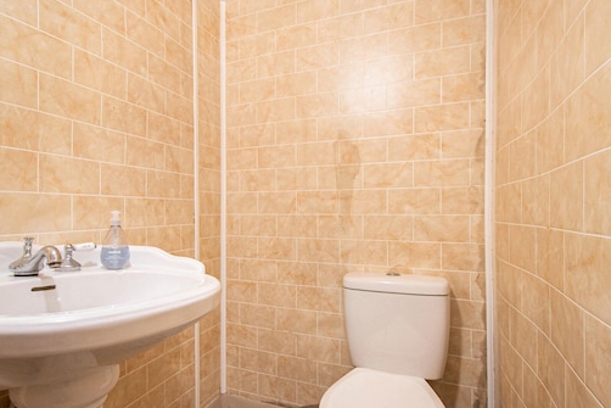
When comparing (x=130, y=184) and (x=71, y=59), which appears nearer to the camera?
(x=71, y=59)

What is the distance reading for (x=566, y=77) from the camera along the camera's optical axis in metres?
0.75

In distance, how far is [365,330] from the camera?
1.41 m

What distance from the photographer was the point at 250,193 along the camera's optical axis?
179 centimetres

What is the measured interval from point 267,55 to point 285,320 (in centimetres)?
140

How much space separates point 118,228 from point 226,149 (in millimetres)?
897

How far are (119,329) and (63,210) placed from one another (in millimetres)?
699

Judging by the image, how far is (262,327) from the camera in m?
1.75

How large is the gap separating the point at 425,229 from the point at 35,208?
1458mm

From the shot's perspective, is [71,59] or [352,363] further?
[352,363]

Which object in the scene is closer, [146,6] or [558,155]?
[558,155]

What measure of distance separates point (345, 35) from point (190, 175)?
3.33ft

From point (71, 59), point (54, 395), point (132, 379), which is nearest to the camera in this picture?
point (54, 395)

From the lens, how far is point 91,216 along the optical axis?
42.4 inches

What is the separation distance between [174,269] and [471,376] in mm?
1317

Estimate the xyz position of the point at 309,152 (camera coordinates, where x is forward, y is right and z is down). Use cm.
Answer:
(169, 1, -26)

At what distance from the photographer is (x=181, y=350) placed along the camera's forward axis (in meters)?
1.50

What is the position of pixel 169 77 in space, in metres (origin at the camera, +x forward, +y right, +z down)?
(1.46, -0.62, -0.57)

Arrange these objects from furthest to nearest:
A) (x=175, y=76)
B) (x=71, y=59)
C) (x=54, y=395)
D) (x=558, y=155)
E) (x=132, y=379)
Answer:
(x=175, y=76) → (x=132, y=379) → (x=71, y=59) → (x=558, y=155) → (x=54, y=395)

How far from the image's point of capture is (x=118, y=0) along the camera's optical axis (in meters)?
1.19

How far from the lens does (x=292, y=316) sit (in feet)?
5.58

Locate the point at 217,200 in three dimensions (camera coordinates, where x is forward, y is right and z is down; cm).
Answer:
(179, -49, -2)

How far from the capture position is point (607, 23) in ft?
1.90
